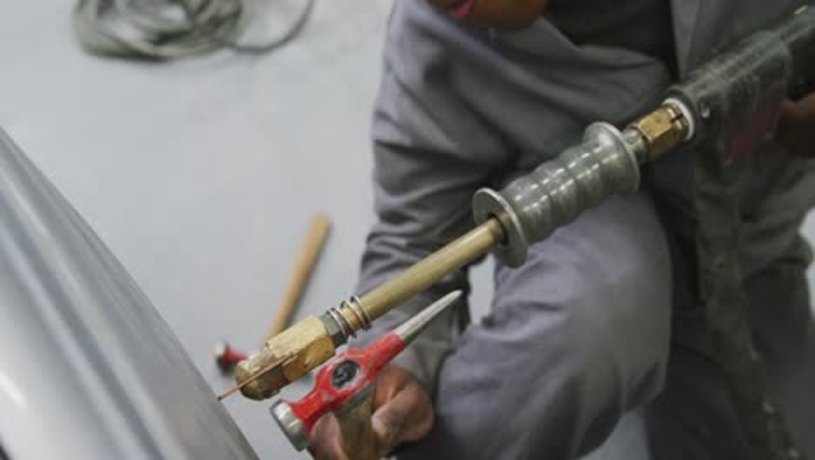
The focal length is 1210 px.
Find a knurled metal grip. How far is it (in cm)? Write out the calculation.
Location: (559, 190)
Edge pixels: (478, 222), (633, 147)
Size in pixels = sqrt((633 - 478)^2 + (222 - 147)^2) = 172 px
Physical size: about 12.5 cm
Distance from the camera = focal length * physical size / size in pixels = 1210 * 12.5 / 172 = 87.9 cm
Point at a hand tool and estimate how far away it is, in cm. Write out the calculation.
Location: (289, 293)
Edge pixels: (227, 372), (330, 220)
Size in pixels = sqrt((330 - 227)^2 + (372 - 220)^2) = 184 px
Physical size: about 25.7 cm
Distance from the camera = focal length * physical size / size in pixels = 1210 * 25.7 / 184 = 169.0 cm
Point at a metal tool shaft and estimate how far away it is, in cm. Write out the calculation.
Location: (427, 272)
Edge pixels: (349, 321), (500, 227)
Size in pixels = sqrt((500 - 349)^2 + (321 - 227)^2) = 178 px
Physical size: about 12.1 cm
Distance from the camera = focal length * physical size / size in pixels = 1210 * 12.1 / 178 = 82.3 cm
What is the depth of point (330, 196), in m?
1.838
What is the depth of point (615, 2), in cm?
108.7
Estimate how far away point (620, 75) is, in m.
1.109
